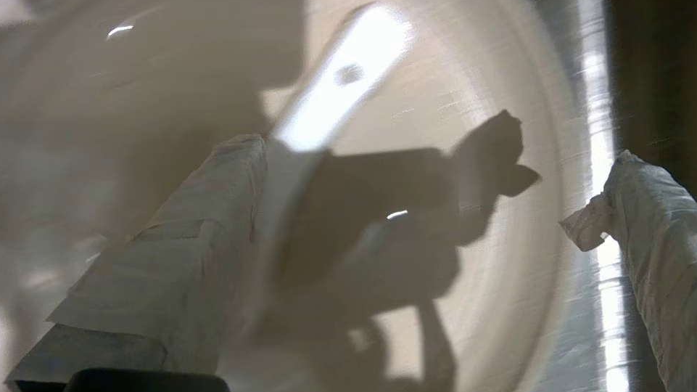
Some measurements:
For this image, determine the depth of the plate @ (478, 144). [meters]
Answer: 0.179
Point (312, 305) from point (119, 177), distance (meters)?
Answer: 0.074
From the camera, how far is point (119, 177) (meters)?
Answer: 0.142
What's the depth to point (312, 305) (meters)?
Answer: 0.168
Estimate depth: point (639, 386). [meters]
Answer: 0.213
How far away does point (213, 62) sit from the point where this was shot (meters)?
Answer: 0.145
How far apart, point to point, are the plate @ (478, 144) and point (213, 62) (meters)?
Answer: 0.099
